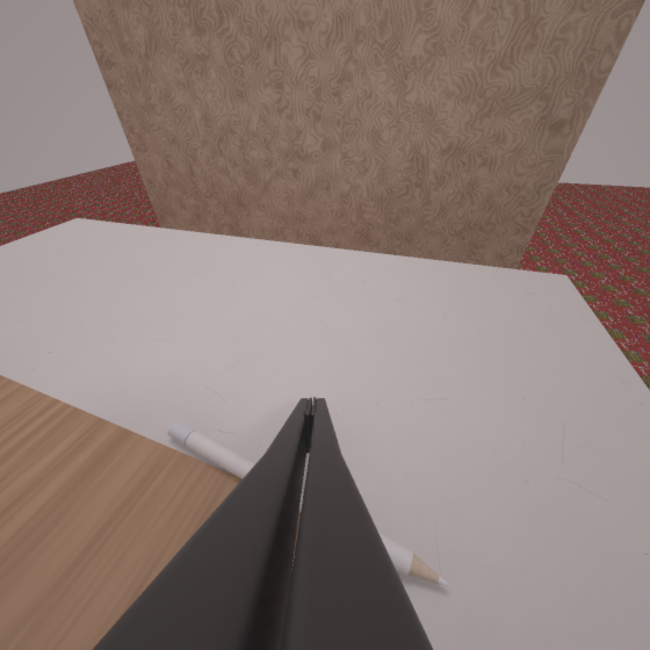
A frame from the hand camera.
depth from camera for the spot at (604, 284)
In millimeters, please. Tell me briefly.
1655 millimeters.
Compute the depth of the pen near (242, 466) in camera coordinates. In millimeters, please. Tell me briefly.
The camera is 118 millimeters from the pen near (242, 466).
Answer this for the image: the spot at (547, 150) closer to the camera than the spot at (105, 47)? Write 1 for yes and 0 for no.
1
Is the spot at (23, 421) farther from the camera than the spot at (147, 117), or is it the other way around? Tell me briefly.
My answer is the spot at (147, 117).
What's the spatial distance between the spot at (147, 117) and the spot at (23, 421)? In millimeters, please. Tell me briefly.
Approximately 442 millimeters.
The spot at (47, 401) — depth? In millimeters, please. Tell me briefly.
Close to 152 millimeters.
